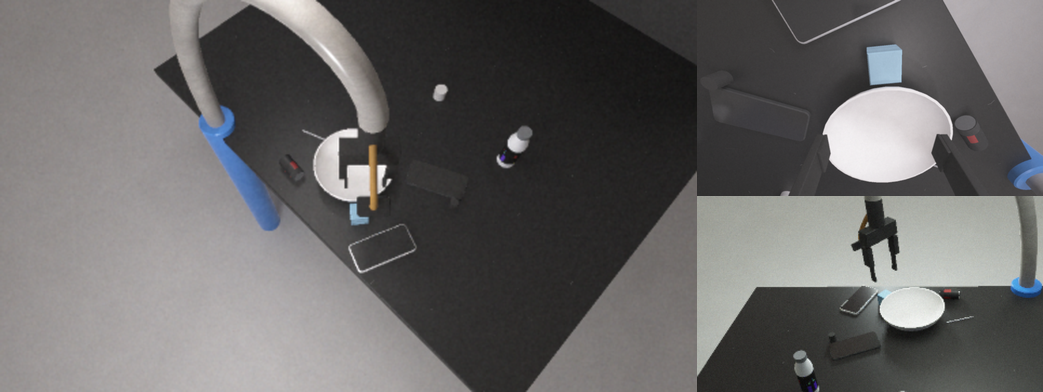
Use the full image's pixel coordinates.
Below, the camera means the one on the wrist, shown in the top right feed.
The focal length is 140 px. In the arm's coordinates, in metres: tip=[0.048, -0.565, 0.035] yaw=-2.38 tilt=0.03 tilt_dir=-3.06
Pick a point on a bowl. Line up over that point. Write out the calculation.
Bowl: pixel (886, 134)
Where the gripper would land: (875, 91)
Gap right in the image ≈ 0.025 m
Gap up in the image ≈ -0.109 m
Image right, in the arm's axes = (cos(yaw), sin(yaw)) = (cos(-2.38), sin(-2.38)) = (-0.724, -0.690)
Image up, in the arm's axes = (-sin(yaw), cos(yaw)) = (0.690, -0.724)
Move = gap right × image right + gap up × image up = 0.025 × (-0.724, -0.690) + (-0.109) × (0.690, -0.724) = (-0.093, 0.062) m
New position = tip + move = (0.048, -0.565) + (-0.093, 0.062) = (-0.045, -0.503) m
Length of the move = √((-0.093)² + 0.062²) = 0.112 m
Lined up already (within 0.02 m)? 0.112 ≥ 0.02, so no
